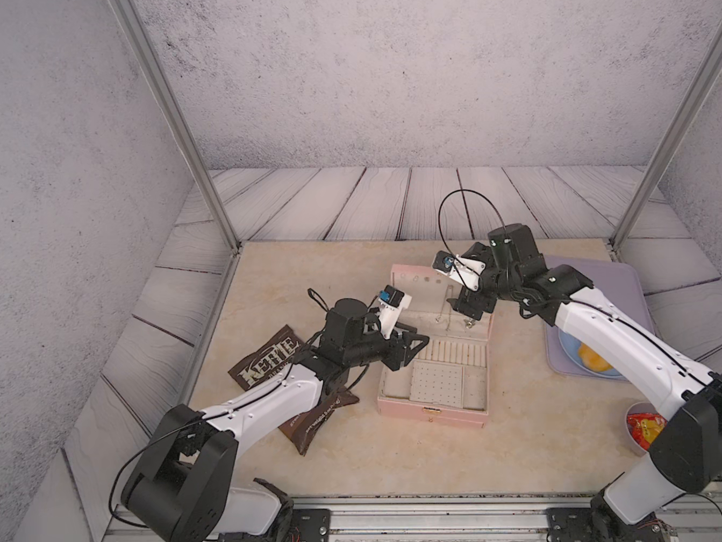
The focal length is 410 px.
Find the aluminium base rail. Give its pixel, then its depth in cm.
(363, 531), 75.7 cm
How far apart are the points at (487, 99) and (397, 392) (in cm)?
69.2
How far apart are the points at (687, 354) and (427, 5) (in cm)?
97.9
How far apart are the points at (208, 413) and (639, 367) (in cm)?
51.1
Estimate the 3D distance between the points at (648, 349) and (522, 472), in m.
0.459
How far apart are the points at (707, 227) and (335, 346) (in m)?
0.858
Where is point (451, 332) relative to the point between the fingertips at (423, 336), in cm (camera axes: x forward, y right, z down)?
11.5, 7.0, 1.0
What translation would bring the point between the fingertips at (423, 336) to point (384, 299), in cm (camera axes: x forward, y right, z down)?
-8.9, -7.5, -8.0
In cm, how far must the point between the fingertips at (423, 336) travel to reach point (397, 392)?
15.1
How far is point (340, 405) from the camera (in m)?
0.875
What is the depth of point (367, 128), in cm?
99.9
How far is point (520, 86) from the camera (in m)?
0.920
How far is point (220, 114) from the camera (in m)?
0.966
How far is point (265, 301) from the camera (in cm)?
110.2
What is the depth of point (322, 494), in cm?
80.9
